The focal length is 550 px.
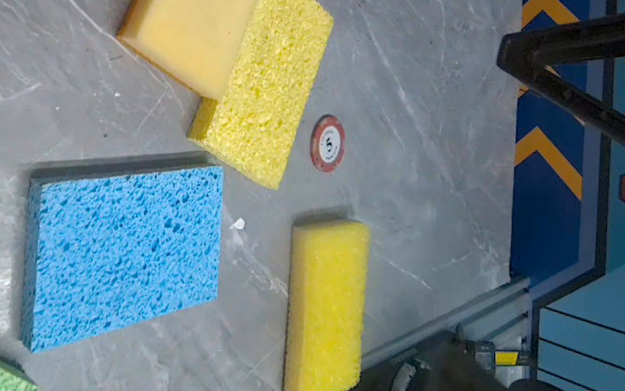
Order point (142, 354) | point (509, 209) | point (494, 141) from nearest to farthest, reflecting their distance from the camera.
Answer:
point (142, 354), point (494, 141), point (509, 209)

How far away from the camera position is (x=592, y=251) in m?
0.777

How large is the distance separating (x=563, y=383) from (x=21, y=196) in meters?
0.738

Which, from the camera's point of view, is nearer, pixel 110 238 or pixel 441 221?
pixel 110 238

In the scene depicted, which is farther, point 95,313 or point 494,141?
point 494,141

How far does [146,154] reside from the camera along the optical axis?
0.302 m

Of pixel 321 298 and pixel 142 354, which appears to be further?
pixel 321 298

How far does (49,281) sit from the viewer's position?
25.1 cm

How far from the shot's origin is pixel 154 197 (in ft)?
0.965

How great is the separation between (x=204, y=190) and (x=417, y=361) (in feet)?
1.048

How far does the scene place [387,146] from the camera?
508 millimetres

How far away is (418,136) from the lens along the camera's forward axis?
0.550m

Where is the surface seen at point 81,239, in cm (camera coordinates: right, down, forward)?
(-11.4, 2.2, 26.1)

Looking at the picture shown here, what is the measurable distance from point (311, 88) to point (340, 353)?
183 mm

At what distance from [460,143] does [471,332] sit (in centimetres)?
19.3

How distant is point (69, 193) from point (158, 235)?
0.062m

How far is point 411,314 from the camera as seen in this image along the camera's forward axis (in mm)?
583

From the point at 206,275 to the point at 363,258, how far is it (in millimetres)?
158

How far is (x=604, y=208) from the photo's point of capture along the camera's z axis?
2.502ft

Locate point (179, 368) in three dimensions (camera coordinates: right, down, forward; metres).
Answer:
(-0.084, 0.097, 0.352)

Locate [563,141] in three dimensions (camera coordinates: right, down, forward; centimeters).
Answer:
(29.1, -7.1, 77.2)

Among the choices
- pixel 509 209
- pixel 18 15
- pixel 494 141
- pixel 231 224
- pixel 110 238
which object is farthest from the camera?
pixel 509 209

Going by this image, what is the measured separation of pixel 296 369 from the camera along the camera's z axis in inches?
16.90
